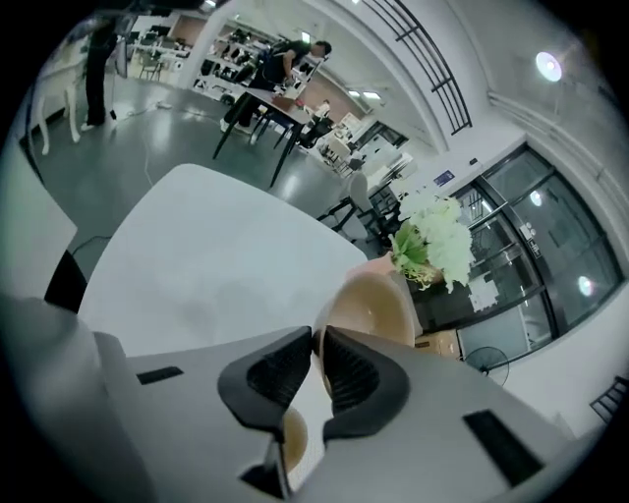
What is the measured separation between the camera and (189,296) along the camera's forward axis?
0.574ft

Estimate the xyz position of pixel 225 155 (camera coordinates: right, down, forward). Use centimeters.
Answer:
(-115.4, -123.5, 147.1)

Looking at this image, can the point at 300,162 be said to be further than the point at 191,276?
Yes

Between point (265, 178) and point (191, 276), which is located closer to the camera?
point (191, 276)

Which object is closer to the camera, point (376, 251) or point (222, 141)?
point (222, 141)

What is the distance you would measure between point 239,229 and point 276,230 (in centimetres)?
8.7

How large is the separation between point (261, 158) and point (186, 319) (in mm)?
2414

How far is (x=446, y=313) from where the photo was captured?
2.54m

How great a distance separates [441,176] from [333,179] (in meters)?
2.98

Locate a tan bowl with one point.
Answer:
(371, 307)

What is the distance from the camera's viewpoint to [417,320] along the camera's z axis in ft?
9.57

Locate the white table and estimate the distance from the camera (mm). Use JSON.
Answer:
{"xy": [206, 264], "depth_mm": 211}

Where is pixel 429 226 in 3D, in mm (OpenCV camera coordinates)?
(173, -45, 198)

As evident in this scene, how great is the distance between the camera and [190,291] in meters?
0.18

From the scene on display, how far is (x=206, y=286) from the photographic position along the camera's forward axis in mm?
199

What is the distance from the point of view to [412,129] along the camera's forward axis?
375.3 cm

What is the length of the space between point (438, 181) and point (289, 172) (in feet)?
12.58

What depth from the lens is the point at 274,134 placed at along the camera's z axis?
8.510ft

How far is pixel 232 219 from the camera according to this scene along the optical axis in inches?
10.85
